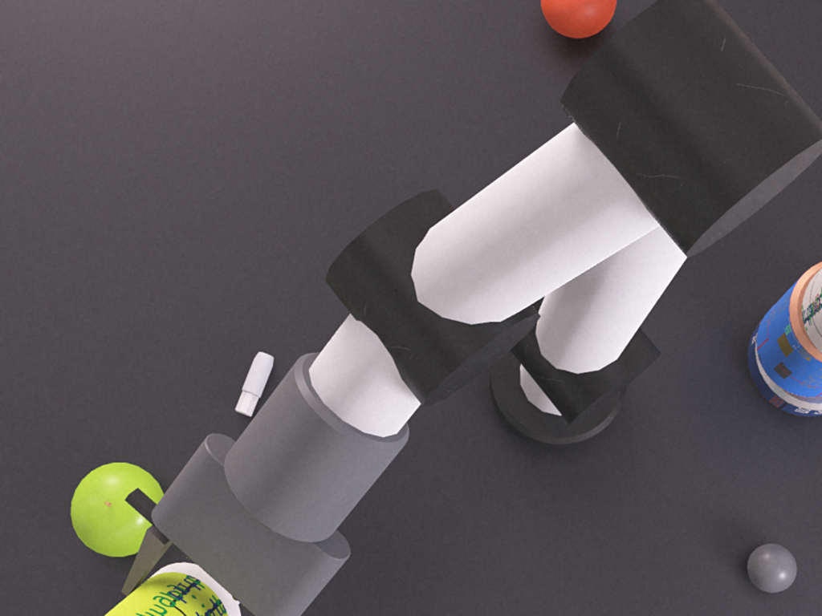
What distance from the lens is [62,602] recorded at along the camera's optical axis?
1090 mm

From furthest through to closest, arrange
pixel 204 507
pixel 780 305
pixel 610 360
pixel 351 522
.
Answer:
pixel 351 522 > pixel 780 305 > pixel 610 360 > pixel 204 507

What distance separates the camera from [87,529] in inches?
41.33

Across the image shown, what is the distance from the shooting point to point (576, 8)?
1.138 meters

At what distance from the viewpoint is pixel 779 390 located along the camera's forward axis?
1.087 meters

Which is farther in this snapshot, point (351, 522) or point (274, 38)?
point (274, 38)

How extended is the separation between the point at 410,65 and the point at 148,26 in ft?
0.676

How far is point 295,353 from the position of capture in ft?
3.710

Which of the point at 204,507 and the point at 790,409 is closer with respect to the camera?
the point at 204,507

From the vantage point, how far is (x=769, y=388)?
3.586 feet

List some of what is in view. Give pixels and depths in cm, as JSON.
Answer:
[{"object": "plug", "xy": [254, 383], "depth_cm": 111.1}]

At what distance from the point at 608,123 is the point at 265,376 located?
0.561 metres

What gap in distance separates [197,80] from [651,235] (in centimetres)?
59.4

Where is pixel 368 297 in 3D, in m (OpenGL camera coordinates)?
(-0.020, 0.005, -0.740)

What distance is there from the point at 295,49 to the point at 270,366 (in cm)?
25.2

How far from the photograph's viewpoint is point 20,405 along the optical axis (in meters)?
1.124

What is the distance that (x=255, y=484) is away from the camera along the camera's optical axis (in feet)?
2.578

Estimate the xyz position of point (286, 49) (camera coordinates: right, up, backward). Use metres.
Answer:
(-0.096, 0.200, -1.186)
